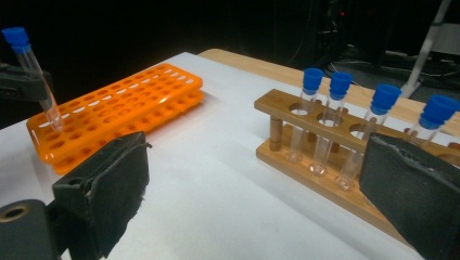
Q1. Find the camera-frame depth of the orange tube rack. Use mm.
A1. 342

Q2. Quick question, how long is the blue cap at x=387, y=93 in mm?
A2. 24

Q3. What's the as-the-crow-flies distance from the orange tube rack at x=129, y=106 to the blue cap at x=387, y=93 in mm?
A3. 312

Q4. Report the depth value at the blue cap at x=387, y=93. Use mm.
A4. 167

